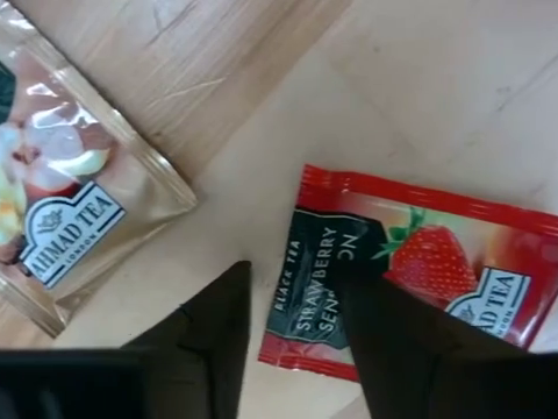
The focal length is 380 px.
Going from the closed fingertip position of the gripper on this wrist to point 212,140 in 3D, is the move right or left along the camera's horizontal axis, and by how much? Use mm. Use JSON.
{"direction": "left", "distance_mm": 23}

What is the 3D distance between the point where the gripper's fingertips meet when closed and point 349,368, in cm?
3.3

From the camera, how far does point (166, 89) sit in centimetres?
9.0

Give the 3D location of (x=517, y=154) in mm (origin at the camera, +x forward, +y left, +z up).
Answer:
(95, -59, 14)

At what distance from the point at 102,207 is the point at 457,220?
9.2 cm

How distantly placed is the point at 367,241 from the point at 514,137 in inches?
1.69

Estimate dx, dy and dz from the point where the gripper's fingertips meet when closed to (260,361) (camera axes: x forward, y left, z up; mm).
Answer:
(8, 11, -28)

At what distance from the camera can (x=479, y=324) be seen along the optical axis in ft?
0.344

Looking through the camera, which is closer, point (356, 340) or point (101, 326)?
point (356, 340)

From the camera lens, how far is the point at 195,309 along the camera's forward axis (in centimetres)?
7.4

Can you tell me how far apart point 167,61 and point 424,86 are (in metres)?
0.060

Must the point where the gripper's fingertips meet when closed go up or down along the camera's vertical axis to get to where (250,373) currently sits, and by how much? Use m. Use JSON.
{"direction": "down", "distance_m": 0.033}

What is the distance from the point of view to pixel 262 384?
4.84 inches

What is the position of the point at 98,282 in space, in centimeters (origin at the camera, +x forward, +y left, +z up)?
(10.8, 5.3, -2.1)

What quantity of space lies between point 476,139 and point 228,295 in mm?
70

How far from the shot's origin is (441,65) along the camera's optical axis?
3.44 inches

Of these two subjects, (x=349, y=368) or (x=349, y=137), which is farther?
(x=349, y=368)

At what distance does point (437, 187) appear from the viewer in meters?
0.098

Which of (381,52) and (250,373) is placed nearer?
(381,52)

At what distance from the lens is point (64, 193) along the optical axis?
3.72 inches

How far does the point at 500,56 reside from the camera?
0.087m

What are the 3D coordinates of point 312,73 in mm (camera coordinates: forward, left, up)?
(88, -8, 32)

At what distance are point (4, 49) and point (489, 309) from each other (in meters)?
0.139

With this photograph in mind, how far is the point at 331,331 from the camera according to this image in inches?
4.37

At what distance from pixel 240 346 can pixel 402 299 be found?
3.7 centimetres
